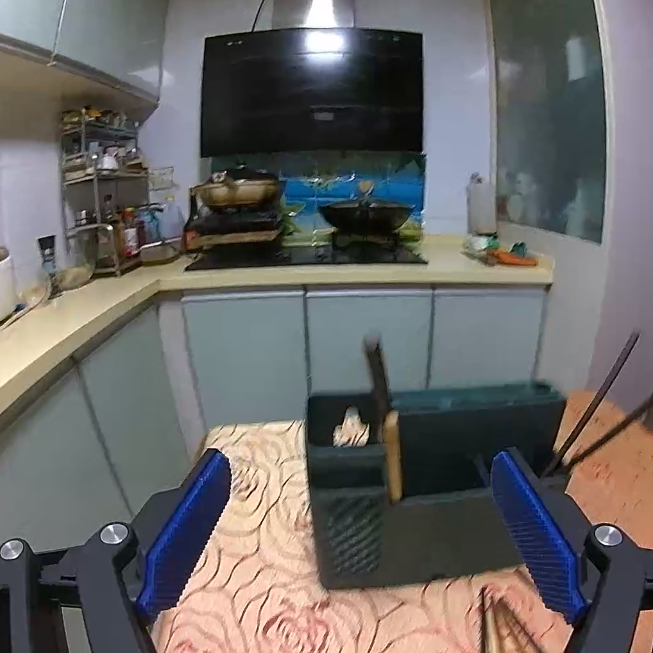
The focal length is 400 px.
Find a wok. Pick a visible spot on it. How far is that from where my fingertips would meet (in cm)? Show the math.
Where the fingertips would meet: pixel (357, 455), depth ~ 13.1 cm
Wok: pixel (367, 217), depth ~ 115.3 cm
Forward = object depth - fingertip depth = 115.3 - 13.1 = 102.2 cm
Right of the fingertips ~ 2.9 cm
Down from the fingertips ~ -44.3 cm
Total distance = sqrt(forward**2 + right**2 + down**2) = sqrt(102.2**2 + 2.9**2 + (-44.3)**2) = 111.4 cm
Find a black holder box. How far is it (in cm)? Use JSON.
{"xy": [446, 530], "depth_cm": 27.6}
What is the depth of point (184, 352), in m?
1.12
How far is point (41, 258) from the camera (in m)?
0.88
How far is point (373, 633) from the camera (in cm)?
26.0
